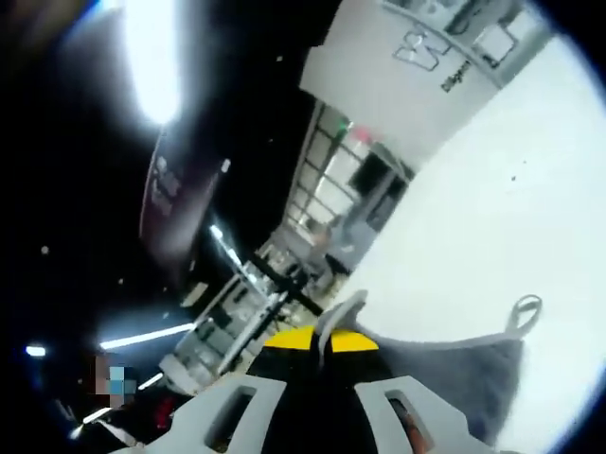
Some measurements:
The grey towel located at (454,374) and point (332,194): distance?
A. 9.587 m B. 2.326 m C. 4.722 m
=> C.
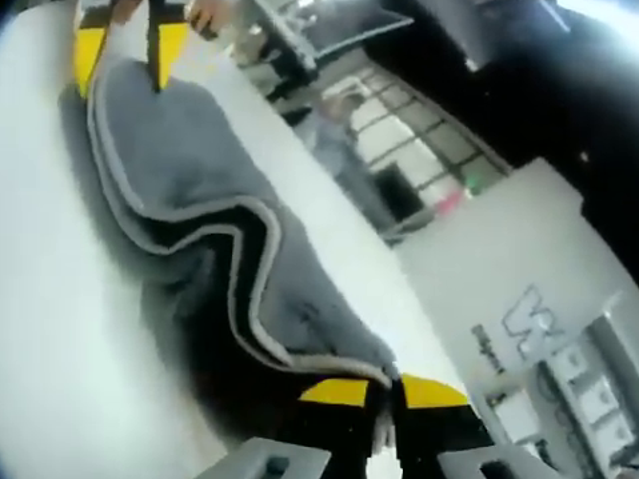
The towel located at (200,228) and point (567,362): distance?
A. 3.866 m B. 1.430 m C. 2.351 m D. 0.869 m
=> C.
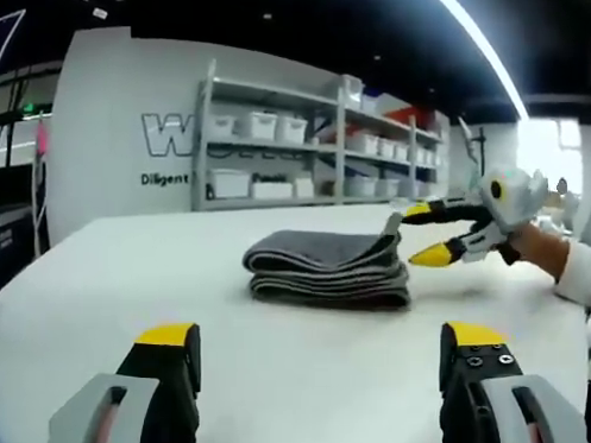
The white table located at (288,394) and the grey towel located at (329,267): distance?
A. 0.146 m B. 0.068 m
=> A.
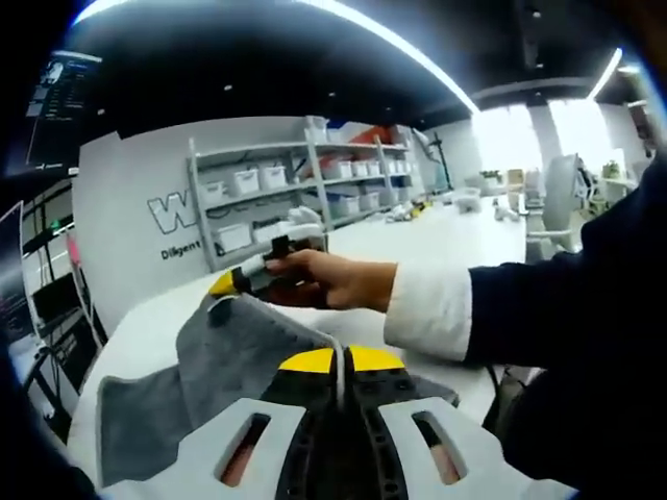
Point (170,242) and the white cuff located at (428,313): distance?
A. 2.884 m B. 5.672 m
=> A.
